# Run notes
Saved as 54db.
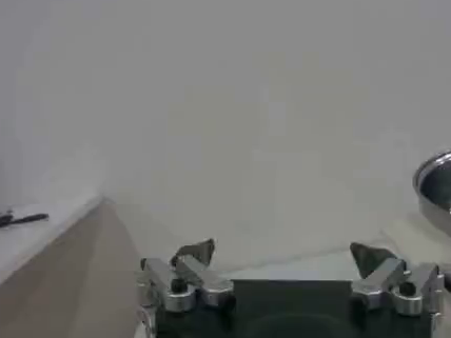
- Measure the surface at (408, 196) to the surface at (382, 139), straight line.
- around 122mm
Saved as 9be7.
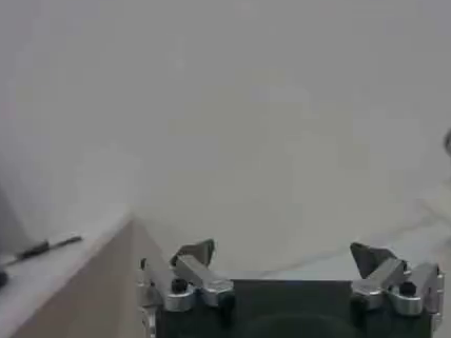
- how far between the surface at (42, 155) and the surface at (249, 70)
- around 413mm
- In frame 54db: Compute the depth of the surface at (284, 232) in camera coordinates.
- around 666mm
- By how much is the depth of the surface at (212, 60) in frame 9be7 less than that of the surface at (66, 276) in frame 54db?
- 152mm
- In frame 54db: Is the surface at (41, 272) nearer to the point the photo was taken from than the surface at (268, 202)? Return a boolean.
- false
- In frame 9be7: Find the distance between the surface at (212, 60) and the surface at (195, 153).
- around 166mm
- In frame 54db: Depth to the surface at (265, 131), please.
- around 617mm
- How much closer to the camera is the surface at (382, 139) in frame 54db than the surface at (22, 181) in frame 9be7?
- 108mm
